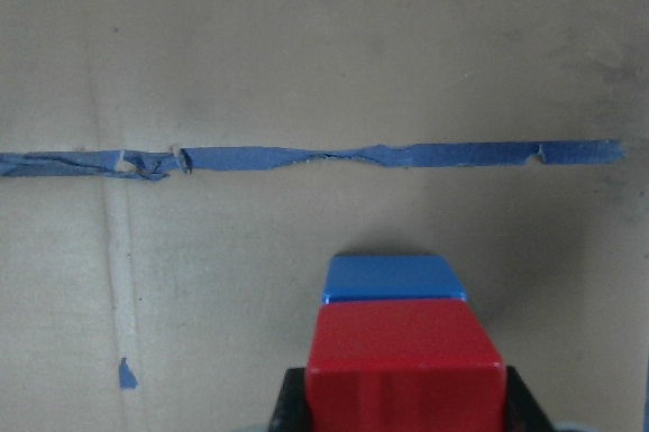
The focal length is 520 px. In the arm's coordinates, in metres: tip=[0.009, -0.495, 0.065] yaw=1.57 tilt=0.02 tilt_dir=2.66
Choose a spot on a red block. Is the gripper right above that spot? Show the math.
Red block: at (405, 386)
Going straight down, the gripper lands at: (400, 395)
Gap right in the picture ≈ -0.001 m
Gap up in the picture ≈ 0.017 m
Picture right, in the arm's axes = (cos(yaw), sin(yaw)) = (cos(1.57), sin(1.57)) = (0.001, 1.000)
Picture up, in the arm's axes = (-sin(yaw), cos(yaw)) = (-1.000, 0.001)
Move = gap right × picture right + gap up × picture up = -0.001 × (0.001, 1.000) + 0.017 × (-1.000, 0.001) = (-0.017, -0.001) m
Target = tip + move = (0.009, -0.495) + (-0.017, -0.001) = (-0.008, -0.496) m
Length of the move = √((-0.017)² + (-0.001)²) = 0.017 m
Lined up (within 0.02 m)? 0.017 < 0.02, so yes
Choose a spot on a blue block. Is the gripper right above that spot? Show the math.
Blue block: at (355, 277)
Going straight down, the gripper lands at: (400, 395)
Gap right in the picture ≈ -0.014 m
Gap up in the picture ≈ 0.028 m
Picture right, in the arm's axes = (cos(yaw), sin(yaw)) = (cos(1.57), sin(1.57)) = (0.001, 1.000)
Picture up, in the arm's axes = (-sin(yaw), cos(yaw)) = (-1.000, 0.001)
Move = gap right × picture right + gap up × picture up = -0.014 × (0.001, 1.000) + 0.028 × (-1.000, 0.001) = (-0.028, -0.014) m
Target = tip + move = (0.009, -0.495) + (-0.028, -0.014) = (-0.019, -0.509) m
Length of the move = √((-0.028)² + (-0.014)²) = 0.031 m
Lined up (within 0.02 m)? 0.031 ≥ 0.02, so no
